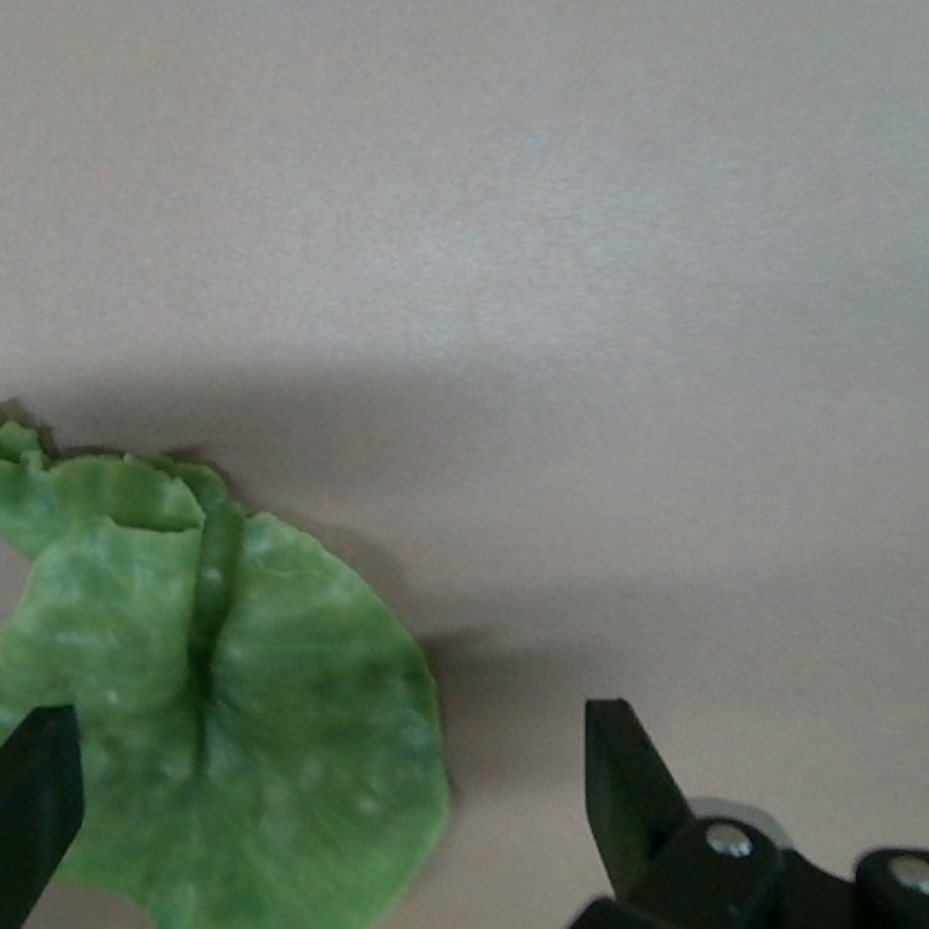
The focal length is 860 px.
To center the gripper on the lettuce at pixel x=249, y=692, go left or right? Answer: Left
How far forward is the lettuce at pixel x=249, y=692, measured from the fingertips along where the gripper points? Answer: 32 millimeters
